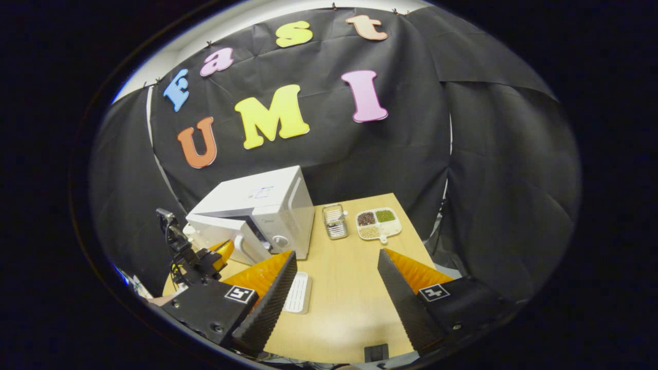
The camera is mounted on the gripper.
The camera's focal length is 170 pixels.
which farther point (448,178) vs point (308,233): point (448,178)
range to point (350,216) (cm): 68
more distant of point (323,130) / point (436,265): point (436,265)
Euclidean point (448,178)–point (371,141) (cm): 56
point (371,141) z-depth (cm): 74
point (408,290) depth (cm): 7
